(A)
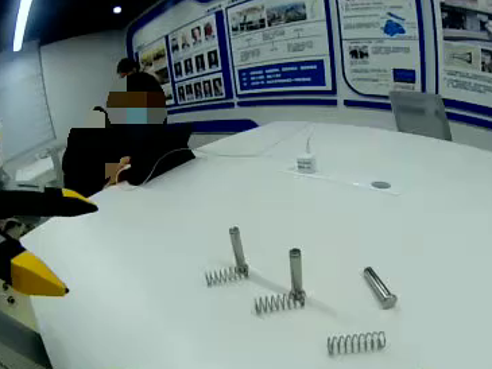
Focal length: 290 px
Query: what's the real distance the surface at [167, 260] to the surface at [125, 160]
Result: 51 cm.
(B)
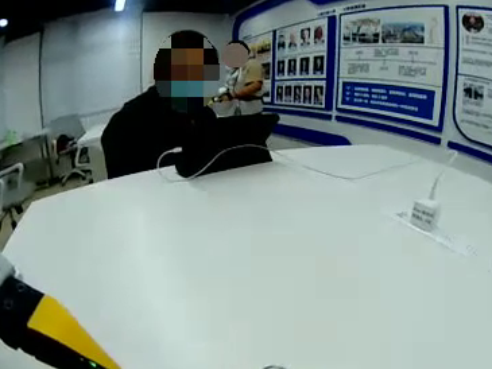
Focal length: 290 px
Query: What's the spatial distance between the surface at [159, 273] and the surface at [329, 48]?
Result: 304 cm.
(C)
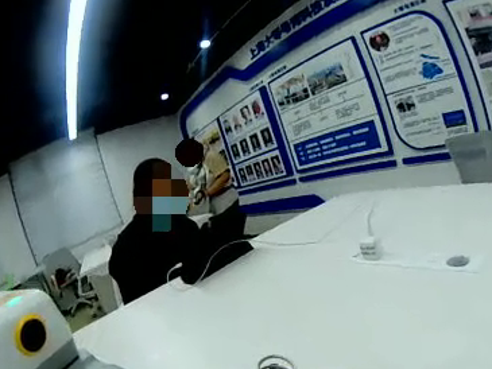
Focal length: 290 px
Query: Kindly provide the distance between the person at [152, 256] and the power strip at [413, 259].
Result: 78 cm.
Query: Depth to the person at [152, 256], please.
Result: 90 cm.
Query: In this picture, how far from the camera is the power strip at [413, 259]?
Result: 42 cm.
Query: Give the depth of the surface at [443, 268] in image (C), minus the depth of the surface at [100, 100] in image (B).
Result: -352 cm.
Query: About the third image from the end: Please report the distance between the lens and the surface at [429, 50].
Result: 160 cm.
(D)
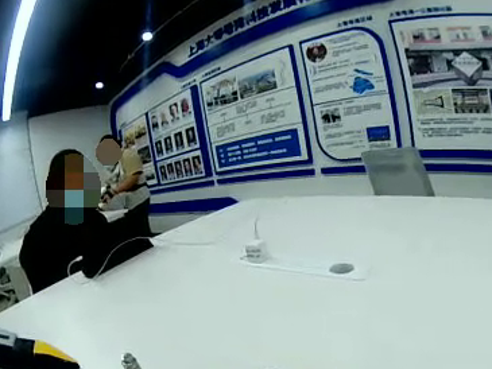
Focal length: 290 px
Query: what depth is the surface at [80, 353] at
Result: 31 cm.
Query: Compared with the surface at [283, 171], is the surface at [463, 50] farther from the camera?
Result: No.
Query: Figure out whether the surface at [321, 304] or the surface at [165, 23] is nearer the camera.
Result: The surface at [321, 304].
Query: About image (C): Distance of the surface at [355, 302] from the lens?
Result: 36 cm.
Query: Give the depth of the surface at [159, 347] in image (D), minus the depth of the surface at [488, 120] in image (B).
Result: -110 cm.
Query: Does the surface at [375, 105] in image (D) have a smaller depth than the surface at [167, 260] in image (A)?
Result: No.
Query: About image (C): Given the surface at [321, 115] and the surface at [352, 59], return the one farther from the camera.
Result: The surface at [321, 115].
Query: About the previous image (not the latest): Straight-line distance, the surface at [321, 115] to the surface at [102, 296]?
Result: 281 cm.
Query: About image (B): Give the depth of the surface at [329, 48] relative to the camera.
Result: 270 cm.
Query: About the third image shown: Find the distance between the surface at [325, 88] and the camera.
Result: 248 cm.
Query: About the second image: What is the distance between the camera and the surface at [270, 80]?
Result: 378 cm.
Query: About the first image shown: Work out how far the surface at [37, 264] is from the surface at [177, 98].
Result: 405 cm.
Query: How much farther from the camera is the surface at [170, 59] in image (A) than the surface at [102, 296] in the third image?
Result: 119 cm.
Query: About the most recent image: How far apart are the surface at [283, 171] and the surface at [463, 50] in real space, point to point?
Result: 188 cm.
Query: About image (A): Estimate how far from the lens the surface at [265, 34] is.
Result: 254 cm.
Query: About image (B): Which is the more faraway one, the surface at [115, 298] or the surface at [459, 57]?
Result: The surface at [459, 57].
